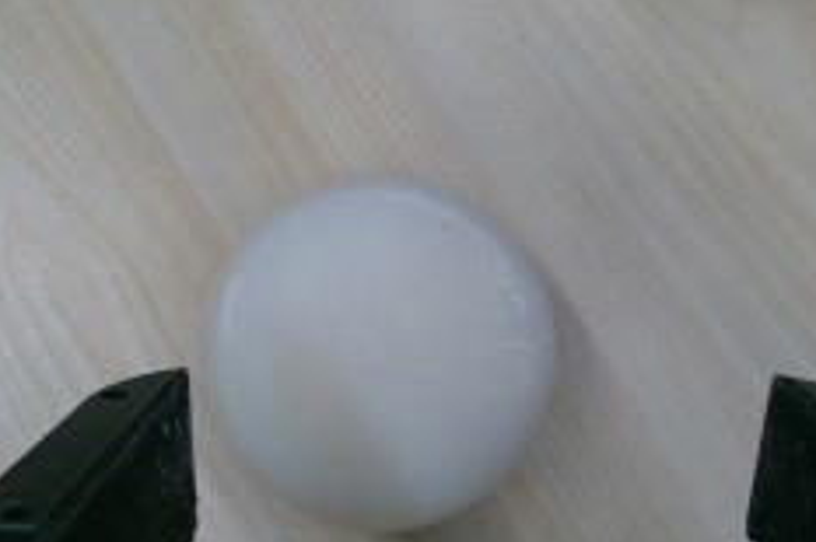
* **the puck - width:** 2.4 in
* **distance from camera to the puck:** 5.2 in
